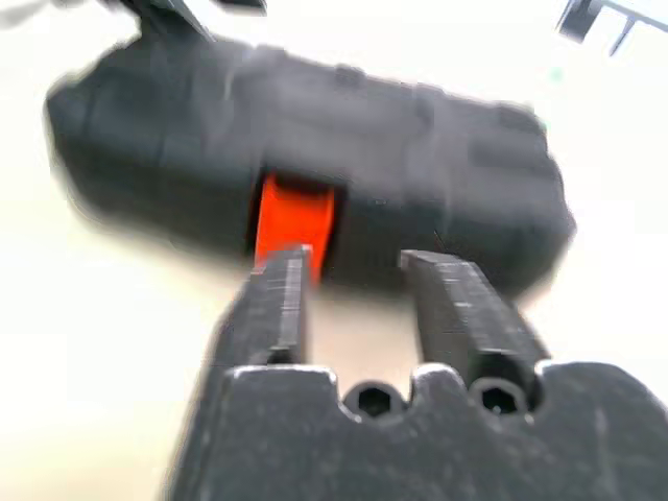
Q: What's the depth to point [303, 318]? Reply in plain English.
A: The distance from the camera to point [303, 318] is 0.073 m.
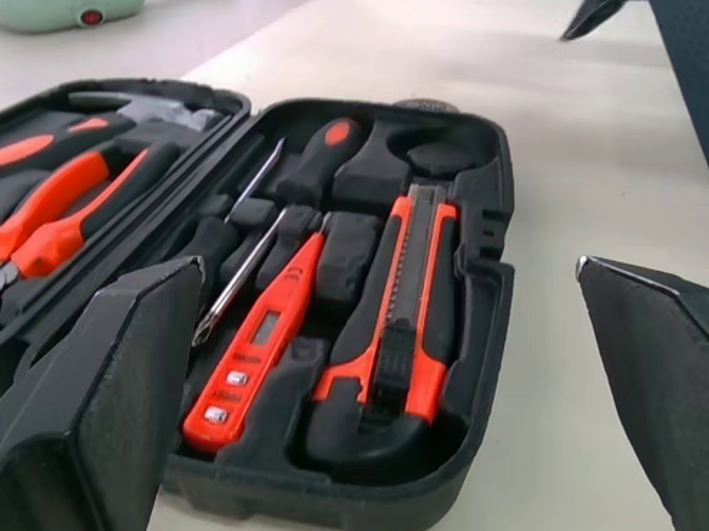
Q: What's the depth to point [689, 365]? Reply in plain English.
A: The distance from the camera to point [689, 365] is 0.072 m.
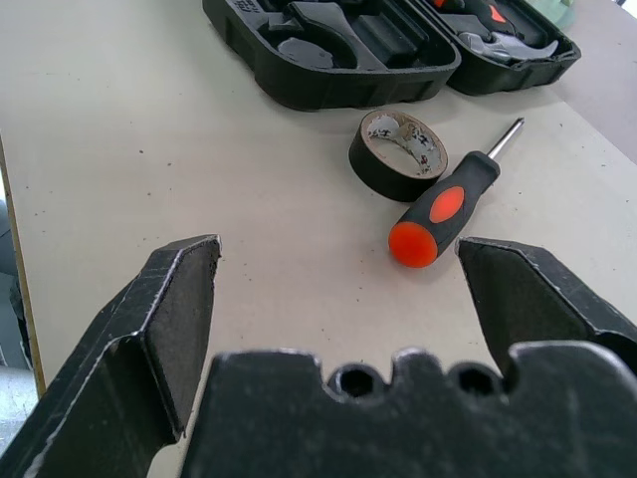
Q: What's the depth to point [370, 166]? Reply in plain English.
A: The distance from the camera to point [370, 166] is 0.193 m.
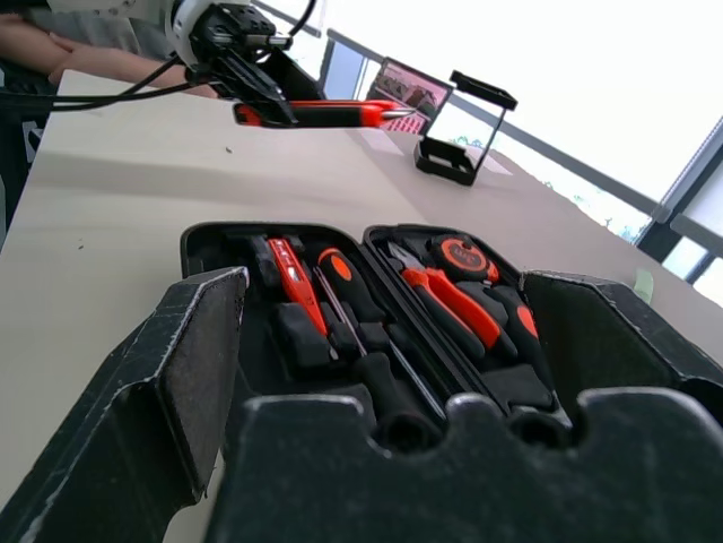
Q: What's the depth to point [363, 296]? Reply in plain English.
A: The distance from the camera to point [363, 296] is 0.320 m.
